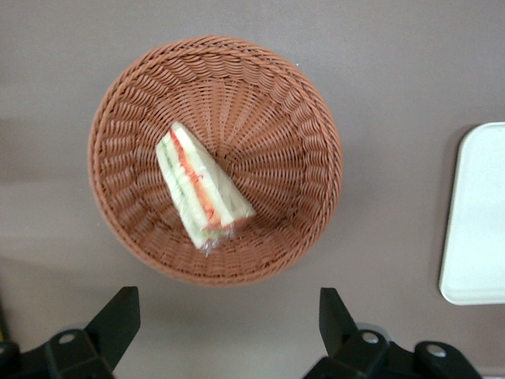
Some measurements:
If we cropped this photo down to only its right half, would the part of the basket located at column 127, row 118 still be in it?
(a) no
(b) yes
a
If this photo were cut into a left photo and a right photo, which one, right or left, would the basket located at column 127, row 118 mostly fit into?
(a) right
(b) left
b
